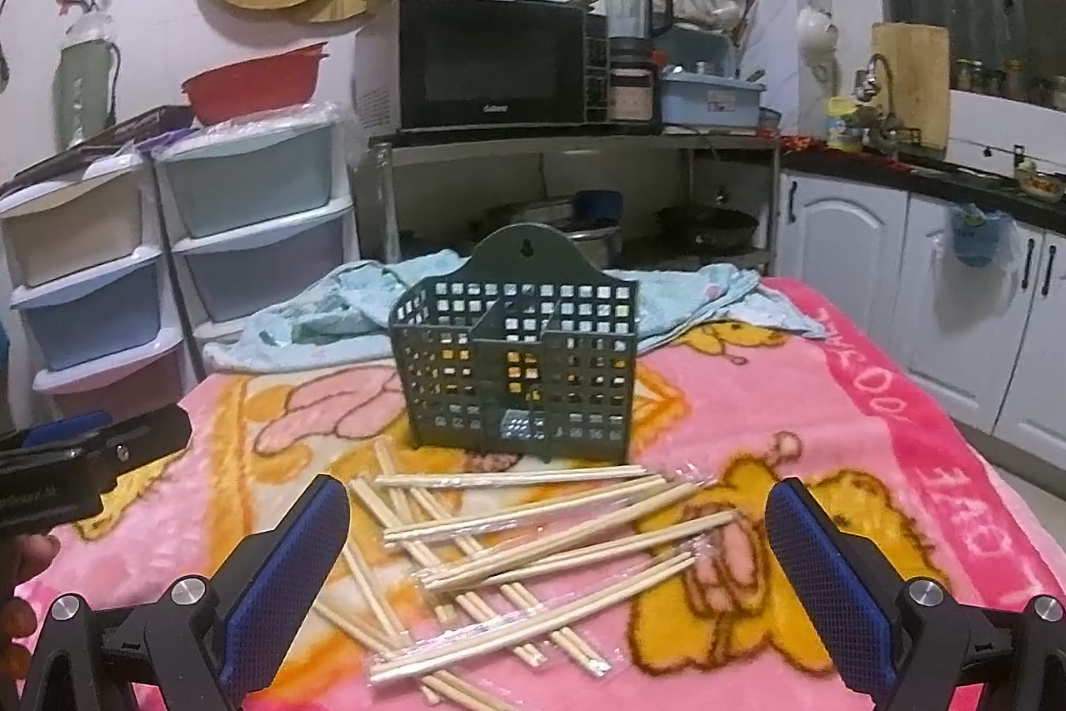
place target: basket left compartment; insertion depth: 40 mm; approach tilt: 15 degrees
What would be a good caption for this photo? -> Wrapped chopsticks and a green basket on a pink blanket
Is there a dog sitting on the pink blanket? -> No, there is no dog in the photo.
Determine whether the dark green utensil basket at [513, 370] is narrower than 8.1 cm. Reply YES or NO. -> NO
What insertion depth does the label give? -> 40 mm
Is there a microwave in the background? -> Yes, a microwave sits on a shelf at the back.
